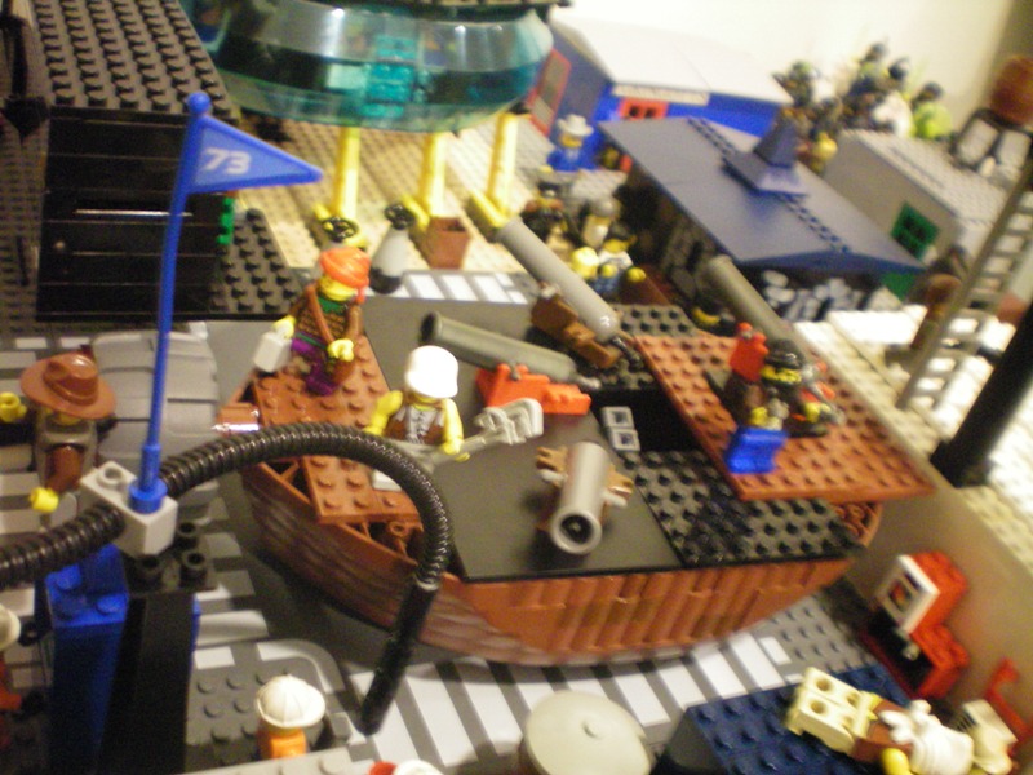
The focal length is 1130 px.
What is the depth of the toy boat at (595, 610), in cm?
36.6
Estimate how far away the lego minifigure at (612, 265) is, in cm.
50.1
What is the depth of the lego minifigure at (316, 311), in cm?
31.1
